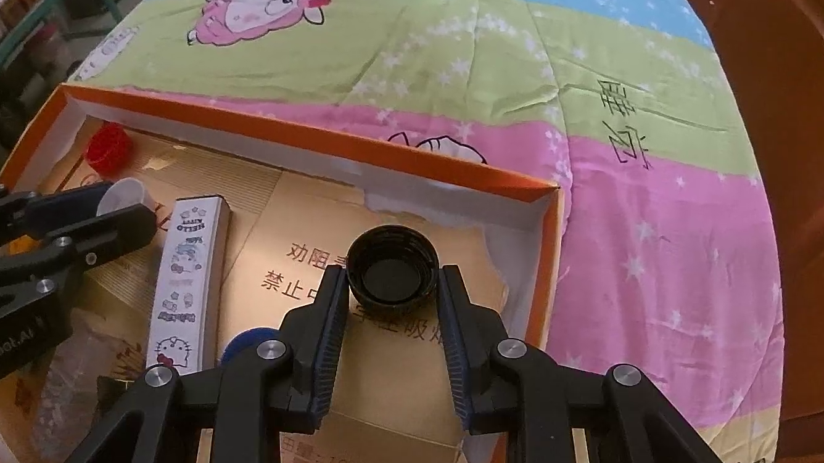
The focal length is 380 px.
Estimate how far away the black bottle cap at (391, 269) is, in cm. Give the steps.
True size ≈ 3.0 cm
Edge pixels: (368, 231), (415, 307)
Size in the image = √((415 − 368)² + (307 − 231)²) = 89 px
Depth = focal length × true size ÷ size in the image = 380 × 3.0 ÷ 89 = 12.8 cm
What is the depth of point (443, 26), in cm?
22.1
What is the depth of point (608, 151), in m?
0.17
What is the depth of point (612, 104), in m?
0.18
